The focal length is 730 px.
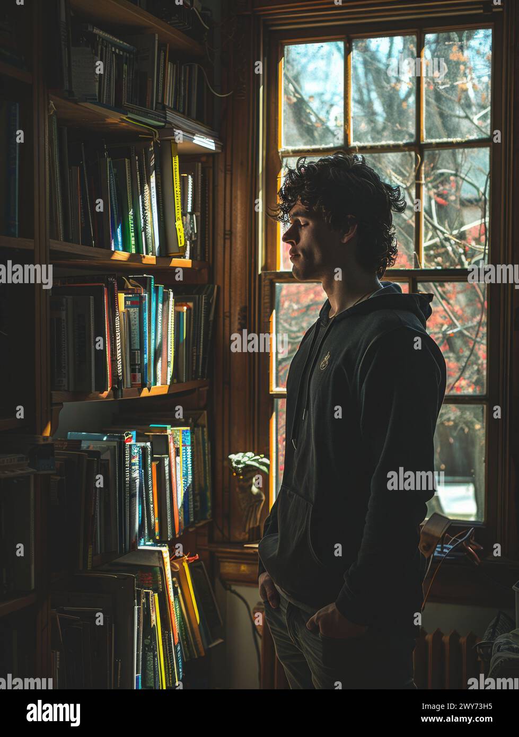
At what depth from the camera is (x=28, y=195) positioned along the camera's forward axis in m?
1.68

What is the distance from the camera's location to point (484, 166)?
239 centimetres

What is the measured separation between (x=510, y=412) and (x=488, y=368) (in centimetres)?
16

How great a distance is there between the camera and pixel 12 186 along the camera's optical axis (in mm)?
1657

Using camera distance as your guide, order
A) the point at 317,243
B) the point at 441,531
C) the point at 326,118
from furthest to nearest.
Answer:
1. the point at 326,118
2. the point at 441,531
3. the point at 317,243

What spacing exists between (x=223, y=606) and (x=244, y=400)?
2.40 ft

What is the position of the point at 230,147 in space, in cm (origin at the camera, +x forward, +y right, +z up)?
(252, -10, 76)

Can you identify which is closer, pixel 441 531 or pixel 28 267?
pixel 28 267

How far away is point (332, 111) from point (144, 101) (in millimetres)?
688

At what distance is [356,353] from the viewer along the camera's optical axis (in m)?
1.44

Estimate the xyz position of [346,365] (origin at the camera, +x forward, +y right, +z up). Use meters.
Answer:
(1.46, 0.17, 0.01)

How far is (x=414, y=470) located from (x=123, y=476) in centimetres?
93

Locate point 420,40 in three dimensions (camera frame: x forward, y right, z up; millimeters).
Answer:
(2410, 531, 1081)

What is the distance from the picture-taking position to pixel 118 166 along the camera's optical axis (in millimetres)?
2055

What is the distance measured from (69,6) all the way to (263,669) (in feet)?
6.50

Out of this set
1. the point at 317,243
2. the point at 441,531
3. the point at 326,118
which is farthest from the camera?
the point at 326,118

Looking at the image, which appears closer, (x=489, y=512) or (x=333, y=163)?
(x=333, y=163)

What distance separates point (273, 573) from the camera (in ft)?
5.14

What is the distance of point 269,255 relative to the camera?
101 inches

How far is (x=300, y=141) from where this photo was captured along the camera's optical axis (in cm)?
254

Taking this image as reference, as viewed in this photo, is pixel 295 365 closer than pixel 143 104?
Yes

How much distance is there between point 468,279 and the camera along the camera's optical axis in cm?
239
